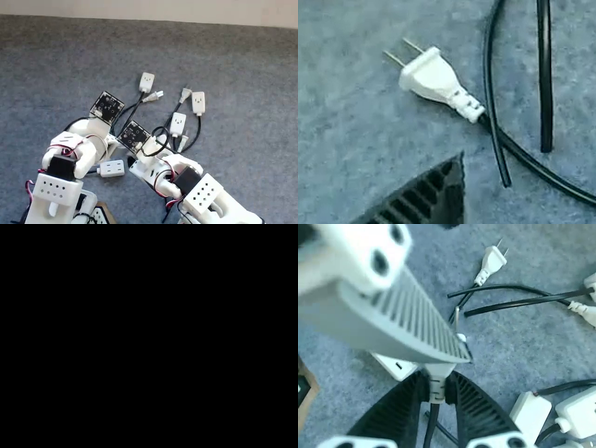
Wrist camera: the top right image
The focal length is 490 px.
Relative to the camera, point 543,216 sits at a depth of 20.6 centimetres.
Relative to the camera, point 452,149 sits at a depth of 22.6 centimetres.
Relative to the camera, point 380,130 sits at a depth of 24.0 centimetres.
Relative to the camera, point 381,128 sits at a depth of 24.0 centimetres.
